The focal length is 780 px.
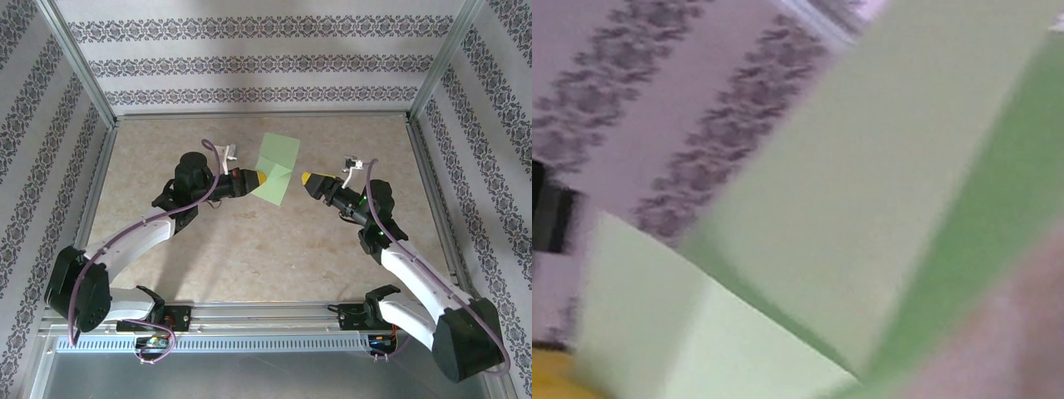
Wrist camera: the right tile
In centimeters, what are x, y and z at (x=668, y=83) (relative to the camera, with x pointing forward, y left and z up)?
(86.2, 13.5, 12.4)

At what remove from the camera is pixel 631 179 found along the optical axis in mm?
834

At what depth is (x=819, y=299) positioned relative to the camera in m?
0.150

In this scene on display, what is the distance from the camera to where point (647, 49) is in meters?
0.860

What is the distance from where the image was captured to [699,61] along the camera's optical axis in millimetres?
878

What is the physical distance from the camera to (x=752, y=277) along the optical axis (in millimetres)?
167

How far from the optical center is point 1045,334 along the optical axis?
0.513 meters

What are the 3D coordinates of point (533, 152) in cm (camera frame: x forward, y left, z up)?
(80.5, 25.4, 4.6)

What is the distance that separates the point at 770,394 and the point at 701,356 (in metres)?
0.025

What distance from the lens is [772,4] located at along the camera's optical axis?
918mm

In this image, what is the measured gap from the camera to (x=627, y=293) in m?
0.197

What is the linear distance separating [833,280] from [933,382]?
1.569 ft

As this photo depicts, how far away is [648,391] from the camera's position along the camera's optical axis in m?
0.181

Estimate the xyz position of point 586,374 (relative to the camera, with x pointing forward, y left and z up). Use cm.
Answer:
(20.5, 5.2, -4.4)
